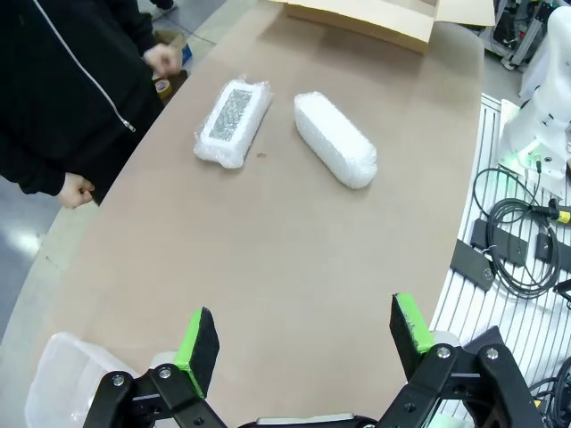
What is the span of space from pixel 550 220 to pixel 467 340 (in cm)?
37.6

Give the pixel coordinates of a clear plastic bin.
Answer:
(53,386)

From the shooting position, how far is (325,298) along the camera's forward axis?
45.8 cm

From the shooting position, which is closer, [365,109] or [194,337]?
[194,337]

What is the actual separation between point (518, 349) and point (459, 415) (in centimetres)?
19.5

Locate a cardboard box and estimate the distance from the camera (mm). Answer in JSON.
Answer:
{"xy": [375, 15], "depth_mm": 498}

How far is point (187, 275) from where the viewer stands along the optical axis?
482 mm

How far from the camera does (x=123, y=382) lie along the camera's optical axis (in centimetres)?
8.9

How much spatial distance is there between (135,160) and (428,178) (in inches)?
21.02

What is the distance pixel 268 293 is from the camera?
466 mm

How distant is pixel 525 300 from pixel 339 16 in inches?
29.68

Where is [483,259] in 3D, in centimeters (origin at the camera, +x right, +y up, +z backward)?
(41.5, -8.9, -58.2)

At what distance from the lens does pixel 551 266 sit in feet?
1.79

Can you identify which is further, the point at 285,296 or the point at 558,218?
the point at 558,218

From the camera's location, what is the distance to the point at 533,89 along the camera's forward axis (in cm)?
150.6

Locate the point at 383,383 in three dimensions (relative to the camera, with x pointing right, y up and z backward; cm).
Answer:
(14.2, -24.0, -40.8)

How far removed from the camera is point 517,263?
574 mm

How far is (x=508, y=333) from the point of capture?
0.54m

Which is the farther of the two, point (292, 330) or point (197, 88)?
point (197, 88)
